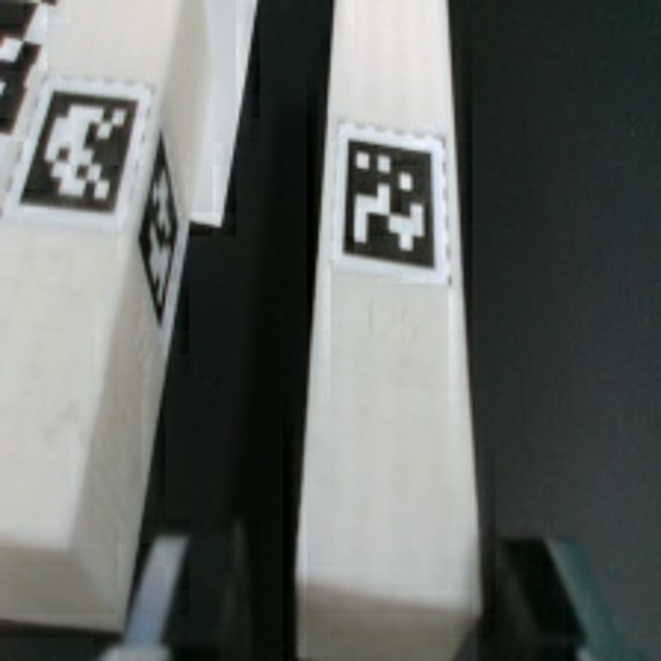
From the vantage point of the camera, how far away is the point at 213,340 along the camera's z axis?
0.126 meters

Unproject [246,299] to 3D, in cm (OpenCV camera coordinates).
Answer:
(-2.5, -0.4, 13.1)

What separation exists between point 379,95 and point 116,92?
0.206 ft

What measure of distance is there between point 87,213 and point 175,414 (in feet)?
0.113

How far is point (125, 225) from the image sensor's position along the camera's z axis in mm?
99

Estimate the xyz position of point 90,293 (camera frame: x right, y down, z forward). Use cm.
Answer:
(-4.8, -0.4, 9.2)

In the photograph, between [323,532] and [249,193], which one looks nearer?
[323,532]

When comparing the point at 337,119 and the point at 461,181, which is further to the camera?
the point at 461,181

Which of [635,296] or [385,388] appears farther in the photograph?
[635,296]

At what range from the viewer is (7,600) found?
0.092 meters

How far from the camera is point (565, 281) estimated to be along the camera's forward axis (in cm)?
14.1

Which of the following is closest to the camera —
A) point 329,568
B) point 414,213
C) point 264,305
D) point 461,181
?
point 329,568

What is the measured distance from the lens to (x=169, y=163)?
0.119 metres

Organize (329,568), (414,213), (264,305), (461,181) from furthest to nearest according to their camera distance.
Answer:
(461,181)
(264,305)
(414,213)
(329,568)

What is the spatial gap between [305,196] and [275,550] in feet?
0.210

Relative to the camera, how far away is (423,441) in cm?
8.6

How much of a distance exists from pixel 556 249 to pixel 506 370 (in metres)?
0.033

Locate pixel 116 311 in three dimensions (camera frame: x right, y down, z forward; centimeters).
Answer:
(-4.3, -0.2, 9.2)

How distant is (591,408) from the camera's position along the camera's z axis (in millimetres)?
127

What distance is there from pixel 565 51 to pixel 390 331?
5.02 inches

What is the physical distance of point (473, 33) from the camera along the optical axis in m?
0.177

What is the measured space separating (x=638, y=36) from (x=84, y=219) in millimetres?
199

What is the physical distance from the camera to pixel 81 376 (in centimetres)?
8.6
